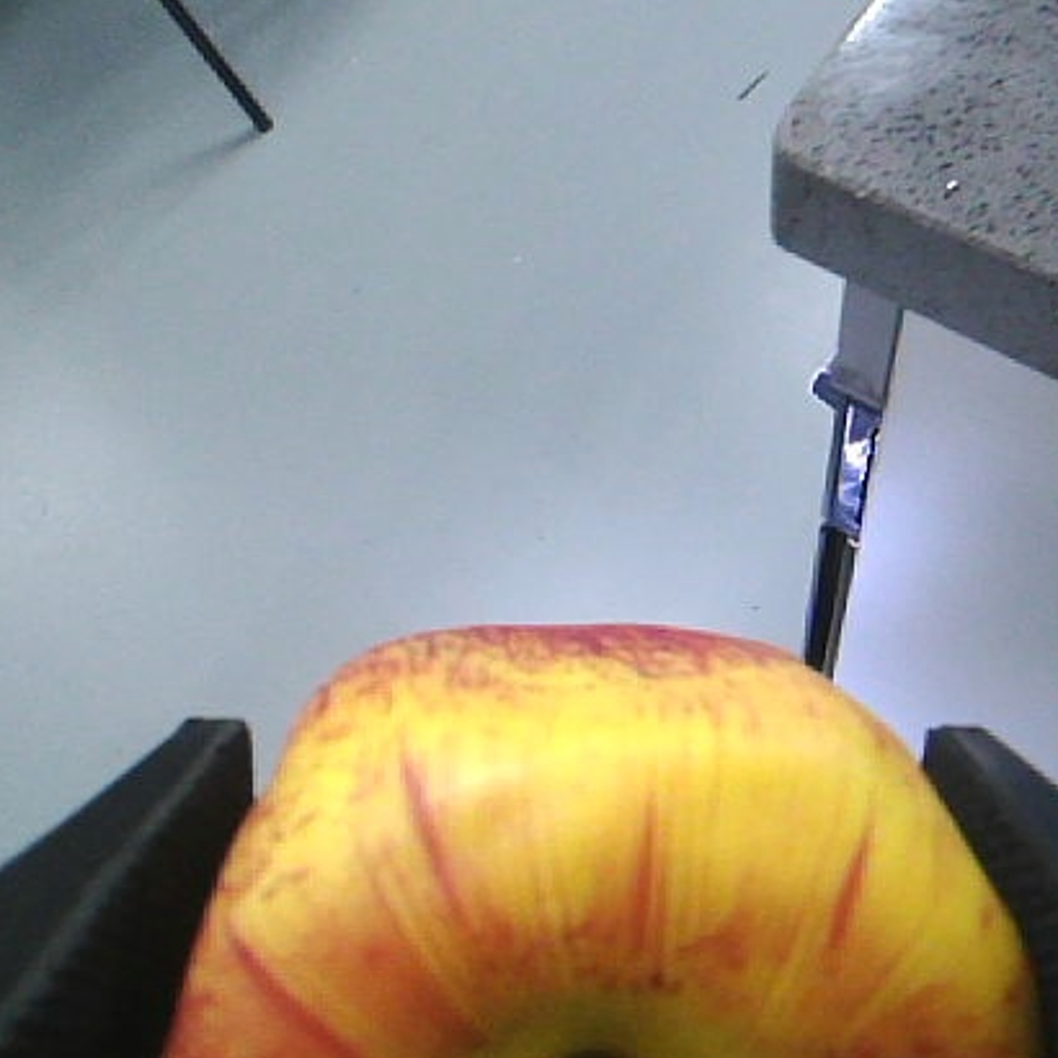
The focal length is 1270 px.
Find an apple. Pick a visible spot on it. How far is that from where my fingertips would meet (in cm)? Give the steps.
Where the fingertips would meet: at (592, 806), depth ≈ 12.0 cm
Apple: at (576, 891), depth ≈ 8.1 cm
Forward = object depth - fingertip depth = 8.1 - 12.0 = -3.9 cm
Right of the fingertips ≈ -0.1 cm
Down from the fingertips ≈ -0.4 cm
Distance = sqrt(forward^2 + right^2 + down^2) = sqrt((-3.9)^2 + (-0.1)^2 + (-0.4)^2) = 3.9 cm
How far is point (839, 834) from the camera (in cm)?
8.3
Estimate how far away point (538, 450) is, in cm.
124.8
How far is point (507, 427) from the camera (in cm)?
126.3
